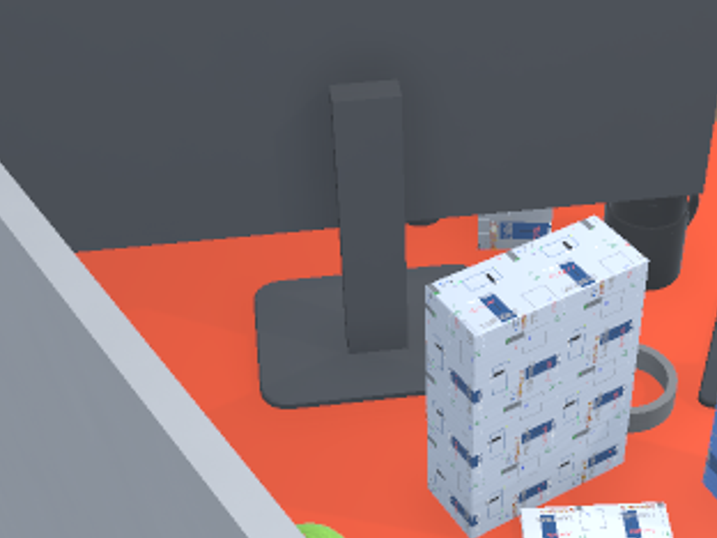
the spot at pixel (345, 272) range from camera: 120.2 cm
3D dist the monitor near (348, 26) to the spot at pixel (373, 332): 29.7 cm
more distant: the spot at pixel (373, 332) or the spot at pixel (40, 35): the spot at pixel (373, 332)
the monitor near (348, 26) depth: 108.0 cm
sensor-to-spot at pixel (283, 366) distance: 125.5 cm
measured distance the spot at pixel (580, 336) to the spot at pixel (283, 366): 32.8 cm
